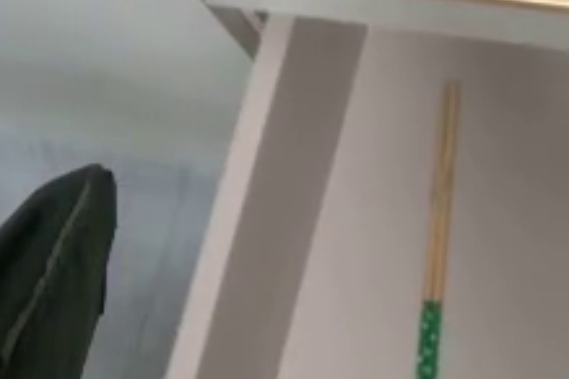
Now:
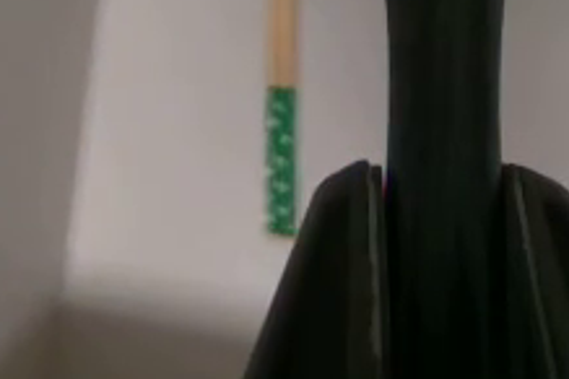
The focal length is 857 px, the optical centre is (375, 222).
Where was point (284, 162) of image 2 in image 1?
[430, 352]
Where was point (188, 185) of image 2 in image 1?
[358, 365]
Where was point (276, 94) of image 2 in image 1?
[429, 306]
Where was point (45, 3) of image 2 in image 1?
[289, 237]
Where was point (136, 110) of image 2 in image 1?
[328, 310]
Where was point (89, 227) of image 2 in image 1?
out of view
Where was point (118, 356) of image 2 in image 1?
out of view
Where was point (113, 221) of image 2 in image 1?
out of view
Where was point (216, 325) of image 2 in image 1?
out of view
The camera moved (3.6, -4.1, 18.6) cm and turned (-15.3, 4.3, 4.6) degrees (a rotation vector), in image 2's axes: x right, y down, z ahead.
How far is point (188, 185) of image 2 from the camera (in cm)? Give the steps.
Same point in image 1: (358, 365)
Lens distortion: small
Without the rotation = (358, 365) rotated by (15.3, -4.3, -4.6) degrees = (296, 138)
Disparity in x = 296 − 188 = 108 px
Pixels from centre = 296 − 375 = -79 px
Depth = (focal length × move right − pixels from centre × move ahead) ÷ disparity = (857 × 3.6 − (-79) × 18.6) ÷ 108 = (3085.2 − (-1469.4)) ÷ 108 = 4554.6 ÷ 108 = 42.2 cm
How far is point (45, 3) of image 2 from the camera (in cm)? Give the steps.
Same point in image 1: (289, 237)
Lens distortion: small
Without the rotation = (289, 237) rotated by (15.3, -4.3, -4.6) degrees = (211, 13)
Disparity in x = 211 − 45 = 166 px
Pixels from centre = 211 − 375 = -164 px
Depth = (focal length × move right − pixels from centre × move ahead) ÷ disparity = (857 × 3.6 − (-164) × 18.6) ÷ 166 = (3085.2 − (-3050.4)) ÷ 166 = 6135.6 ÷ 166 = 37.0 cm
